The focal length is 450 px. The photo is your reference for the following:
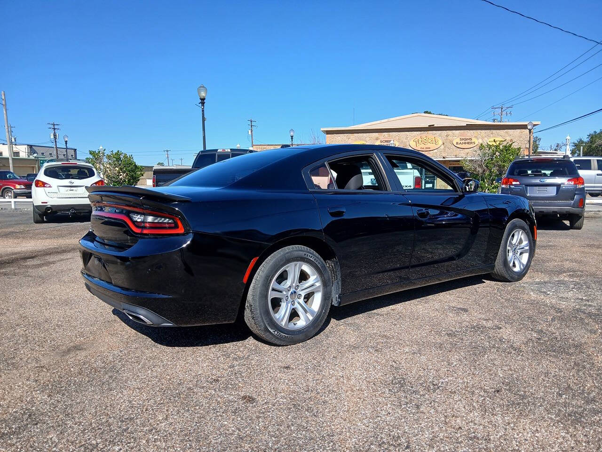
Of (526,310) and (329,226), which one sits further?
(526,310)

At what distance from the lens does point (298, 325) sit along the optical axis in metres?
3.29

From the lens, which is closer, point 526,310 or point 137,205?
point 137,205

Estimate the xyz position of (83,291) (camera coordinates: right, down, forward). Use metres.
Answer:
(-2.28, 0.68, 4.69)

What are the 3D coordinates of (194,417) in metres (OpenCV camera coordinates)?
(-0.55, 0.98, 2.31)

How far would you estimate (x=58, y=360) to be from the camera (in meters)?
3.00

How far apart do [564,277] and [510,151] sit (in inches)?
496

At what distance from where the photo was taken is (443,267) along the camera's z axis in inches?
168

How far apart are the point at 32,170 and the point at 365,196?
248 ft

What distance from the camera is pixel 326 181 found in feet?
12.0

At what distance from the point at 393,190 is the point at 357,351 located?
153 centimetres

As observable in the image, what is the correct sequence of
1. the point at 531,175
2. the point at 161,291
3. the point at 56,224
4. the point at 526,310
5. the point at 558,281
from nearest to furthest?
the point at 161,291
the point at 526,310
the point at 558,281
the point at 531,175
the point at 56,224

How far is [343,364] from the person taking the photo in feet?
9.59

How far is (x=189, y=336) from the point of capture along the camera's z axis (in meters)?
3.46

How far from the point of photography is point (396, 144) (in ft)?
98.9

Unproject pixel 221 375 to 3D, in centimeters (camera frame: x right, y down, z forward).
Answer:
(-49, 92, 278)

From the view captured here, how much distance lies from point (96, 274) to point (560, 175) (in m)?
9.06

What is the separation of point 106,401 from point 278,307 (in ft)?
4.18

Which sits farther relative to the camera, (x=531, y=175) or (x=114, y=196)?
(x=531, y=175)

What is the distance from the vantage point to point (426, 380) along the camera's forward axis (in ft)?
8.87

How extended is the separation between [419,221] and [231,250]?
6.10 feet

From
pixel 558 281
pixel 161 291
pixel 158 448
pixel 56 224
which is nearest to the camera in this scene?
pixel 158 448

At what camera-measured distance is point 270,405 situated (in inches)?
95.5
